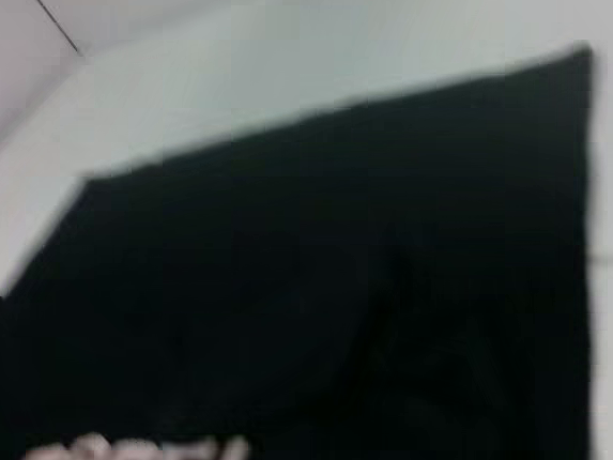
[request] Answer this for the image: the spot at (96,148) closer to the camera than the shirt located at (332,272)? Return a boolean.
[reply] False
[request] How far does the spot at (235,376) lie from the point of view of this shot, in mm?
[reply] Maybe 416 millimetres.
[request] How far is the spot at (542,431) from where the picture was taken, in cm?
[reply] It's about 30 centimetres away.
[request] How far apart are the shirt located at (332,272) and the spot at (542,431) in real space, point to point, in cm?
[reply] 18 centimetres
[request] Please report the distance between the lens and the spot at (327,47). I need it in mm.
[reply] Roughly 748 millimetres.
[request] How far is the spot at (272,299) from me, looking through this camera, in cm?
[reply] The depth is 46 centimetres.
